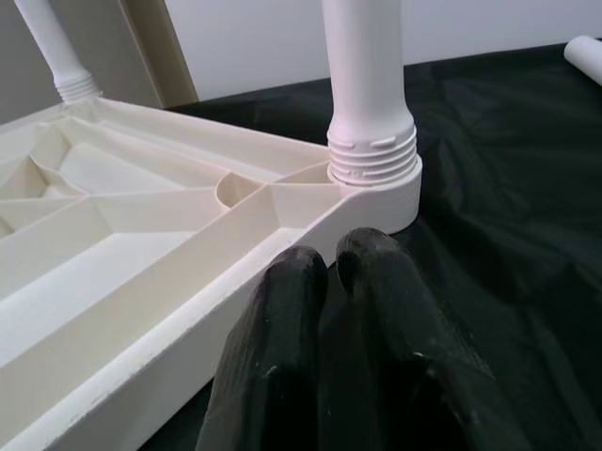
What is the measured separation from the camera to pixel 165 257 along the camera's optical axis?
0.183 m

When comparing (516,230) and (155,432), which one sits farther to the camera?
(516,230)

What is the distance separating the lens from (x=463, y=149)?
29.8 cm

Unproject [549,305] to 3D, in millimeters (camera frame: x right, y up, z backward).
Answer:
(111, -38, -169)

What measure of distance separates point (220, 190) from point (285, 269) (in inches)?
6.75

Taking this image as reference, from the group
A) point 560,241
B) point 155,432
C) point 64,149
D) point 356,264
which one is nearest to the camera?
point 356,264

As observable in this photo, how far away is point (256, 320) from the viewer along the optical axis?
65 mm

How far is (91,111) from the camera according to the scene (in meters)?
0.437

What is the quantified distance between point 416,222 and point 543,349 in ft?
0.326

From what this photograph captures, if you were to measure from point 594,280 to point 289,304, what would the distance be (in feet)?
0.581

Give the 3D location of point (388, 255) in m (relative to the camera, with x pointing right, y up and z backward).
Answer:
(0.018, -0.007, -0.078)

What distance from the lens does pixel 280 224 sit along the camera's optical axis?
0.234 m

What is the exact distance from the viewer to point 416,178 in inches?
8.29

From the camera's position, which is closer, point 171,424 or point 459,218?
point 171,424

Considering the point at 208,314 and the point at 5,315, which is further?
the point at 5,315

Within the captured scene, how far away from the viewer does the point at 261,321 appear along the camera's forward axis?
65 mm

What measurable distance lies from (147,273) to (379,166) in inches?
5.00

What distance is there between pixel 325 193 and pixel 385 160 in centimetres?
3.7

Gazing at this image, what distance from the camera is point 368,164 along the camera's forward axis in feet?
0.655

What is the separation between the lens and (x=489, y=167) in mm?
275

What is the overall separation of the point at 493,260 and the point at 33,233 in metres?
0.275

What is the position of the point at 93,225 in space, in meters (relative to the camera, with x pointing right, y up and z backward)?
(-0.143, -0.003, -0.262)

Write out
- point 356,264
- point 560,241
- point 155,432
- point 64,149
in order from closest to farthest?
point 356,264
point 155,432
point 560,241
point 64,149
